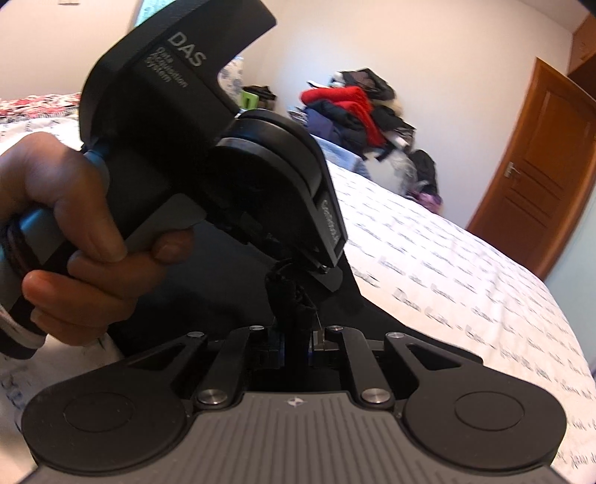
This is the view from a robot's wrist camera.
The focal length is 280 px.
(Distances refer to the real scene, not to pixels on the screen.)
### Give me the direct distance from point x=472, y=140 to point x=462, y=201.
0.55 metres

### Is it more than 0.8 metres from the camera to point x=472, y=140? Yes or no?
yes

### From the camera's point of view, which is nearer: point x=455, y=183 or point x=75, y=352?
point x=75, y=352

